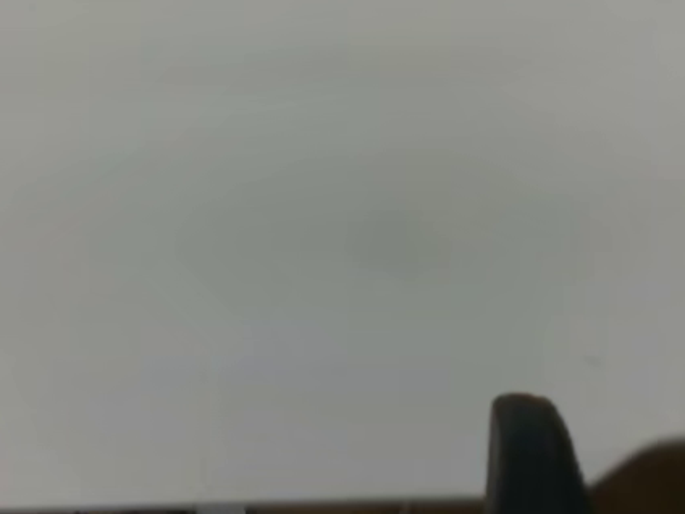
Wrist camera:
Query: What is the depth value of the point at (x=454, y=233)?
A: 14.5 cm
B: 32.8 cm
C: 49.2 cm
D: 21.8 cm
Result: C: 49.2 cm
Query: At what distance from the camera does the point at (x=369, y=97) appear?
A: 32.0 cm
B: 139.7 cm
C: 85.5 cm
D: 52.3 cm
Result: D: 52.3 cm
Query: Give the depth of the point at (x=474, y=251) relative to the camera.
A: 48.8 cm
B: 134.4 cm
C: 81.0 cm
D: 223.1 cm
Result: A: 48.8 cm
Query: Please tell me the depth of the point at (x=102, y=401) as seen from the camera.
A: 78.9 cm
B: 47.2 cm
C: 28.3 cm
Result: B: 47.2 cm
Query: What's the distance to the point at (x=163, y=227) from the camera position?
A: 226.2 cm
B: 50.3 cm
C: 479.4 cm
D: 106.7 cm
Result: B: 50.3 cm
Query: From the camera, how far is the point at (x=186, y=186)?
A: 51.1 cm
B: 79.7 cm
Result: A: 51.1 cm
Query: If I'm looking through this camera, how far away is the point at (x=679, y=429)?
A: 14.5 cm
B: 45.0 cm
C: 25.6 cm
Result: B: 45.0 cm
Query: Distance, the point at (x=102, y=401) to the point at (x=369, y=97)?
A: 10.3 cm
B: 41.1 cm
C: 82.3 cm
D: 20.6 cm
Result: D: 20.6 cm
